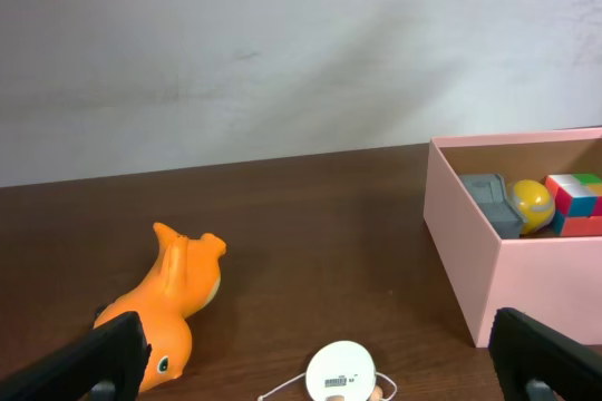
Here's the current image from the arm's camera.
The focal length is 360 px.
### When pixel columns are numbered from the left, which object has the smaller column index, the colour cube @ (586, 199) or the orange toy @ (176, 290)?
the orange toy

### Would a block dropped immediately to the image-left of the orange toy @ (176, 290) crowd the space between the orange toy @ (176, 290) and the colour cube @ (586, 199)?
no

